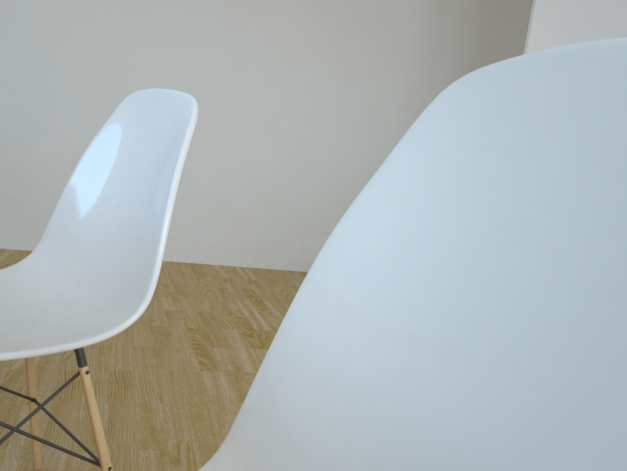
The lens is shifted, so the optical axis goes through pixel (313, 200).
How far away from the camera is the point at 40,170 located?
126 inches

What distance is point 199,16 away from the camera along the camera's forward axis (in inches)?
133

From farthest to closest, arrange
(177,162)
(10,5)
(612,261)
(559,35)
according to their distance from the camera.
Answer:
(10,5) → (559,35) → (177,162) → (612,261)

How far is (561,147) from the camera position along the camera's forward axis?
307 mm

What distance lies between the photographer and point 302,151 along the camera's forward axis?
371 cm

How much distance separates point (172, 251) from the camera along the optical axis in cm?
351

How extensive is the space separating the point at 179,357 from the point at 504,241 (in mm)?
1878

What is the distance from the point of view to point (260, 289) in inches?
124

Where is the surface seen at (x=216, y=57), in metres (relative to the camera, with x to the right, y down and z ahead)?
(-0.62, -0.91, 3.44)

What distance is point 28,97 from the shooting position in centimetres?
312

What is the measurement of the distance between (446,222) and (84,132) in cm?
325

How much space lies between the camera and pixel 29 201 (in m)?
3.19

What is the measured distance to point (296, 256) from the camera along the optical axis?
3797 mm

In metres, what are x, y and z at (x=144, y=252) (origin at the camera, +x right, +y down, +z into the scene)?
(-0.30, 0.09, 0.97)

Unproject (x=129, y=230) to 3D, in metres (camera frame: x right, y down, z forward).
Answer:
(-0.36, 0.06, 1.05)

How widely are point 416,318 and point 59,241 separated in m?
0.99

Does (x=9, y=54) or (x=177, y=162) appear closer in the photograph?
(x=177, y=162)

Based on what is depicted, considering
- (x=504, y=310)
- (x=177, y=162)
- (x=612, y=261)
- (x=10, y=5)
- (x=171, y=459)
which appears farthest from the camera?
(x=10, y=5)

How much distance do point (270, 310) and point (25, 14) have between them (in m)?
2.16

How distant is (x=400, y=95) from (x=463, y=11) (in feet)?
2.61

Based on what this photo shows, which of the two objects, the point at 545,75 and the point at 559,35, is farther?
the point at 559,35

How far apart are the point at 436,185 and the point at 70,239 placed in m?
0.96

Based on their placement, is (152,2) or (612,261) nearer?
(612,261)
